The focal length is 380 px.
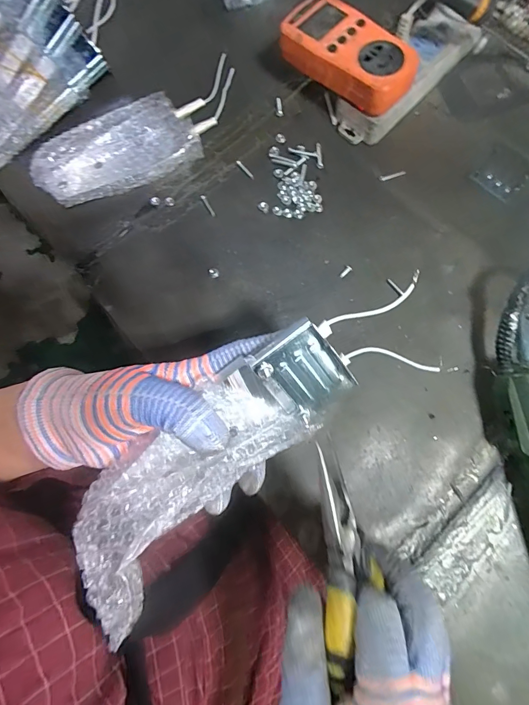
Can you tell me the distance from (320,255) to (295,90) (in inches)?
7.88

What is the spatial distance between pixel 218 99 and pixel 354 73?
156 mm

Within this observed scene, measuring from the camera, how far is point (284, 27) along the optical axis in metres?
0.317

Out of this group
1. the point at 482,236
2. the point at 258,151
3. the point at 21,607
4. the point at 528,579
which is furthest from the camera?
the point at 258,151

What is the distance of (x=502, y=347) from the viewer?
0.960ft

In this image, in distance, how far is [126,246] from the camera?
368 mm

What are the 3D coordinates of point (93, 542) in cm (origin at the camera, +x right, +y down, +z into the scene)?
(-8.5, 9.4, 21.9)

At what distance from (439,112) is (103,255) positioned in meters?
0.377

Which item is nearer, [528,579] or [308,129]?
[528,579]

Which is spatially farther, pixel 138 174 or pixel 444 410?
pixel 138 174

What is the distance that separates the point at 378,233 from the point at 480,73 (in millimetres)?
225

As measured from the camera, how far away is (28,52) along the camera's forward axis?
1.131 ft

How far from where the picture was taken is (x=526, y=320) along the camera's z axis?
0.313 metres

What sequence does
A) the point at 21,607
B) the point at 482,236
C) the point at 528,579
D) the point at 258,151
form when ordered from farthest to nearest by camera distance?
the point at 258,151
the point at 482,236
the point at 528,579
the point at 21,607

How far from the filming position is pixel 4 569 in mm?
236

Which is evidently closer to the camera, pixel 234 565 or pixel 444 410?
pixel 444 410

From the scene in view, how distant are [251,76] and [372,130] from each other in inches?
6.31

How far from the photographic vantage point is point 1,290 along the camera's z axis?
1.311 meters

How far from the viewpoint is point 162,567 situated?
0.350 metres

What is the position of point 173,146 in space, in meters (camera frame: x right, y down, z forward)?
(-0.090, -0.212, 0.371)

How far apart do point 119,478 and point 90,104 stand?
1.294 feet

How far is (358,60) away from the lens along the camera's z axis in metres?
0.303

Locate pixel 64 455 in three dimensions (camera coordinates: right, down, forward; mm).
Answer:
(-119, 59, 255)
